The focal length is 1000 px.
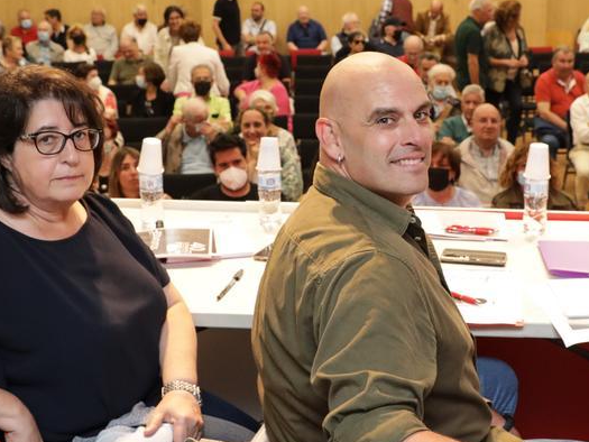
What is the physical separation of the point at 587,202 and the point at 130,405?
224 inches

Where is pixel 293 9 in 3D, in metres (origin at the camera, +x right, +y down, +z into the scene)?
(-0.01, -3.21, 15.20)

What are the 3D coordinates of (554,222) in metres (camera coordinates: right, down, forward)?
(0.89, 0.01, 3.34)

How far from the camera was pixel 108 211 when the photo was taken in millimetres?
2373

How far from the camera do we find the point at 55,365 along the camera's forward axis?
208 cm

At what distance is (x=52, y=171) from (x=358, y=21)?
41.4ft

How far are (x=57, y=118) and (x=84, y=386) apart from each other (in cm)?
56

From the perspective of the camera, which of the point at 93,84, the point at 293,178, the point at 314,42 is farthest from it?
the point at 314,42

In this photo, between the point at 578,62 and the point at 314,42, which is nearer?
the point at 578,62

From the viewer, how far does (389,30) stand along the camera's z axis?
12.1m

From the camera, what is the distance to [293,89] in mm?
10239

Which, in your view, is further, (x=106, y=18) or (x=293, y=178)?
(x=106, y=18)

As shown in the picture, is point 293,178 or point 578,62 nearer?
point 293,178

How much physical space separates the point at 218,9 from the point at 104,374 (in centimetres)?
1221

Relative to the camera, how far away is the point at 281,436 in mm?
1877

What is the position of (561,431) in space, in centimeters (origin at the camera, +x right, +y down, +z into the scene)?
(91, 72, 334)

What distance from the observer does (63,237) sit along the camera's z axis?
2.17 metres

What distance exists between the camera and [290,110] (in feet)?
27.8

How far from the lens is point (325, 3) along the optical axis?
597 inches

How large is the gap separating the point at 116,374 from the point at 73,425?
5.3 inches

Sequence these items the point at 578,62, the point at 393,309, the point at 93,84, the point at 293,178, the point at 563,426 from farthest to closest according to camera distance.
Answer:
the point at 578,62, the point at 93,84, the point at 293,178, the point at 563,426, the point at 393,309

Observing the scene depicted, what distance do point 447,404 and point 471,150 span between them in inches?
175

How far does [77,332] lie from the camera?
2082 mm
